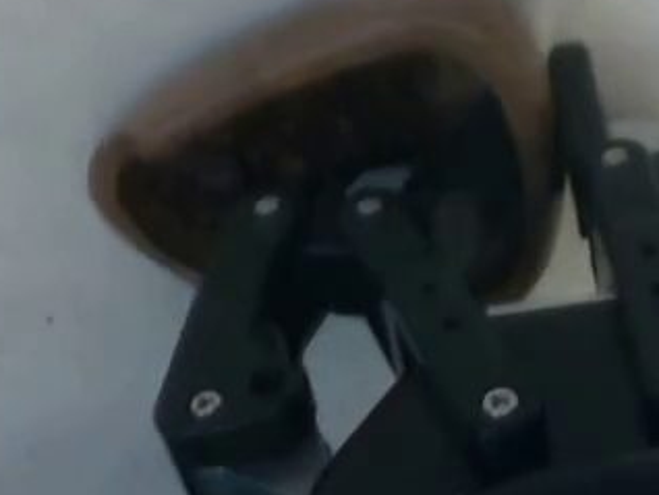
Depth estimate for point (x=27, y=301), please. Give it in inches.
11.7
Depth order question: does point (x=94, y=208) come after point (x=86, y=473) going away from the camera?
no
Estimate the camera's range to point (x=77, y=32). Give it in inches.
9.9
Now determine: point (x=309, y=7) or point (x=326, y=355), which is farther from the camera?
point (x=326, y=355)
depth of point (x=34, y=390)
Give it in inches.
12.5
Length of the straight line joining point (x=94, y=208) and point (x=27, y=301), in inches?
1.3
